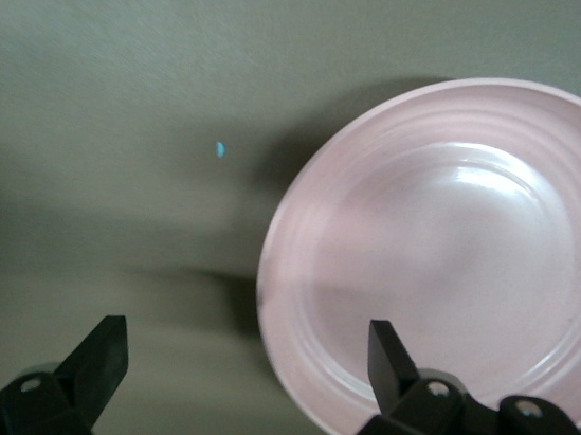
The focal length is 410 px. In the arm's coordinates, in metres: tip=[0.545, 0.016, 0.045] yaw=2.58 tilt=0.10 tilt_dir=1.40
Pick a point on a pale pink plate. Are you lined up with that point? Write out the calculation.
Pale pink plate: at (440, 256)
Going straight down, the gripper lands at: (250, 285)
Error right in the image ≈ 0.100 m
Error up in the image ≈ 0.014 m
Image right, in the arm's axes = (cos(yaw), sin(yaw)) = (cos(2.58), sin(2.58)) = (-0.846, 0.533)
Image up, in the arm's axes = (-sin(yaw), cos(yaw)) = (-0.533, -0.846)
Move = error right · image right + error up · image up = 0.100 · (-0.846, 0.533) + 0.014 · (-0.533, -0.846) = (-0.092, 0.041) m
New position = tip + move = (0.545, 0.016) + (-0.092, 0.041) = (0.453, 0.057) m
Distance to move = √((-0.092)² + 0.041²) = 0.101 m
Lined up (within 0.02 m)? 0.101 ≥ 0.02, so no
